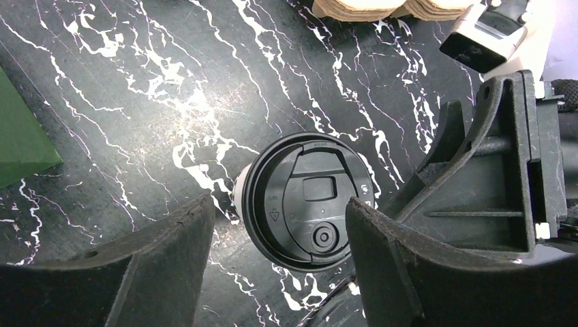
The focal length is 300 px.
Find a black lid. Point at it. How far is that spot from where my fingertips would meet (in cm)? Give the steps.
Where the fingertips would meet: at (278, 201), depth ≈ 14.9 cm
Black lid: at (307, 174), depth ≈ 17.4 cm
Ahead = object depth − fingertip depth = 17.4 − 14.9 = 2.5 cm
Right of the fingertips ≈ 1.7 cm
Down from the fingertips ≈ -1.3 cm
Total distance = √(ahead² + right² + down²) = √(2.5² + 1.7² + (-1.3)²) = 3.3 cm
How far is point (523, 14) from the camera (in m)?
0.182
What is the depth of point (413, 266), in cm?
7.2
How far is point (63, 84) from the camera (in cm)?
23.6
